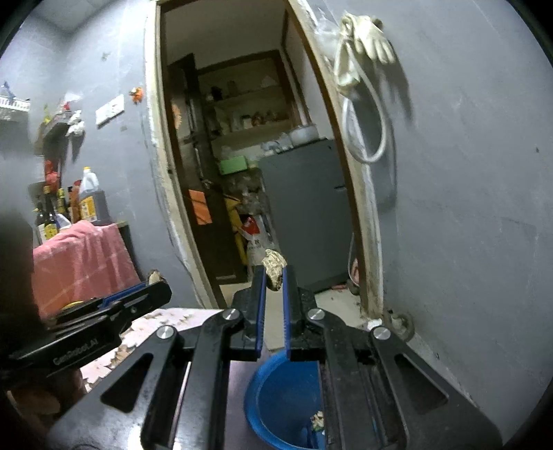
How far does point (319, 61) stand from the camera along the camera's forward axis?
66.3 centimetres

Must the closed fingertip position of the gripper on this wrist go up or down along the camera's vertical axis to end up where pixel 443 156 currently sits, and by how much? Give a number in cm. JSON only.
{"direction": "up", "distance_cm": 20.2}

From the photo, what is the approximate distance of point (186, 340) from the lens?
6.8 cm

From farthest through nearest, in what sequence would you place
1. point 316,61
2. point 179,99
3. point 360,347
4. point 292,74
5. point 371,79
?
point 292,74, point 179,99, point 316,61, point 371,79, point 360,347

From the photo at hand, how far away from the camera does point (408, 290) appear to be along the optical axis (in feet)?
2.341

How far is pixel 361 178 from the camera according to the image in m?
0.729

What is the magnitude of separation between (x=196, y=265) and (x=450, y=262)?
2.874ft

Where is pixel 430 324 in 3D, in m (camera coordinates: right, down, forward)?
(0.589, 0.389, 0.558)

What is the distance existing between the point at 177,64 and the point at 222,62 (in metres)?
0.552

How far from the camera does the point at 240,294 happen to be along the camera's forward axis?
0.098 m

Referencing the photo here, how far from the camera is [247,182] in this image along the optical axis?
5.770 ft

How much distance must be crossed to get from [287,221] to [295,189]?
0.173 meters

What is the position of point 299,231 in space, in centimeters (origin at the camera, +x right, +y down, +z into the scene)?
(14.3, 5.7, 112.3)

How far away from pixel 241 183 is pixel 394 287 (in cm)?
143.2

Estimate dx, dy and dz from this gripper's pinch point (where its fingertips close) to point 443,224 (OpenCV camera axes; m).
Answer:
(0.491, -0.025, 0.334)

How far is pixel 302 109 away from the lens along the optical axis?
172.1 centimetres

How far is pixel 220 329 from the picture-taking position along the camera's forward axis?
7.0 centimetres

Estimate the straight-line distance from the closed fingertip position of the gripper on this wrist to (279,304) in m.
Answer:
1.202

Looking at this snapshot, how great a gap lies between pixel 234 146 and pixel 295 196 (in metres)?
1.130

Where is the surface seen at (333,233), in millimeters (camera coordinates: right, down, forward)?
(333, 71, 1139)

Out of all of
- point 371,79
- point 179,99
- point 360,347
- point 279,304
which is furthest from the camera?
point 179,99

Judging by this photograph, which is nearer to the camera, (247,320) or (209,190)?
(247,320)

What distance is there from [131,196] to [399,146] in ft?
3.278

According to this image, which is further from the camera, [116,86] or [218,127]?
[218,127]

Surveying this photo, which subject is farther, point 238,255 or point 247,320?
point 238,255

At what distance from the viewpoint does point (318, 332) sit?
73mm

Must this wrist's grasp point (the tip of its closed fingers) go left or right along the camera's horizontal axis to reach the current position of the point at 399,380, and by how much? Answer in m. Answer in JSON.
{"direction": "right", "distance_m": 0.038}
